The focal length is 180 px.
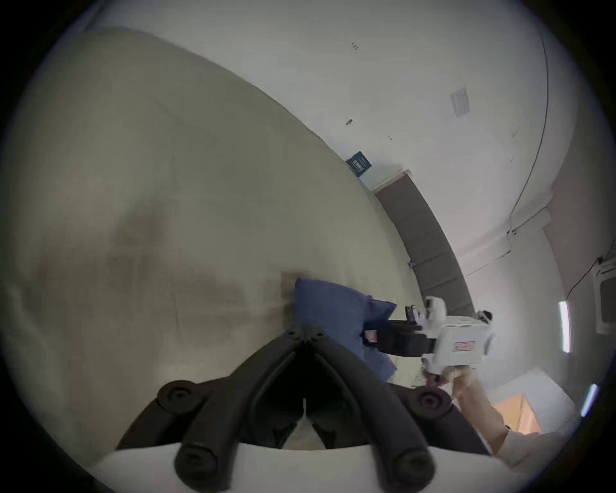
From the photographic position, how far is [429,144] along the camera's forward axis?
39.35 inches

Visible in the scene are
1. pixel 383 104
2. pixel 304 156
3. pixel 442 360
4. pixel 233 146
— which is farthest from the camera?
pixel 383 104

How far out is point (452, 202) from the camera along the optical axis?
166.9 centimetres

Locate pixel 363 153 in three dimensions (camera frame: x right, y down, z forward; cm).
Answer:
(36.1, -61.1, 104.7)

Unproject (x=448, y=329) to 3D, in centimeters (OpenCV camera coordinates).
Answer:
(19.5, 11.5, 18.8)

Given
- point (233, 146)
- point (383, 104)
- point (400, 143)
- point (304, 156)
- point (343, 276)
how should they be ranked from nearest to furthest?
point (233, 146) < point (343, 276) < point (304, 156) < point (383, 104) < point (400, 143)

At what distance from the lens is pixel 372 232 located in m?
0.65

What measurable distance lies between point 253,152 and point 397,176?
1.24 metres

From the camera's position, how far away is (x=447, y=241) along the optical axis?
867 mm

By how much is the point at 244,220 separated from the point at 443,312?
0.30 meters

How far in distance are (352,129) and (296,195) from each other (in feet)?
2.78

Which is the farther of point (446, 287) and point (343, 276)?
point (446, 287)

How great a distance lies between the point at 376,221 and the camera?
816 millimetres

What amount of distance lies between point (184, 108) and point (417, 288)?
1.15 metres

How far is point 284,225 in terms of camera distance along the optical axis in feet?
0.85

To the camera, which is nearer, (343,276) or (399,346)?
(399,346)

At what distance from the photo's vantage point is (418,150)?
1.05m

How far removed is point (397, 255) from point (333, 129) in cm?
75.9

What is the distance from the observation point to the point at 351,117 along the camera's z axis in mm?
817

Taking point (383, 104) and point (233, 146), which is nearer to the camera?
point (233, 146)

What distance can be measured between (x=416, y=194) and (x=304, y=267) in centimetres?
116.5

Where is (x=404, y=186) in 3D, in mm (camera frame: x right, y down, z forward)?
(678, -428, 1132)

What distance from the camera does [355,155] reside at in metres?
1.06
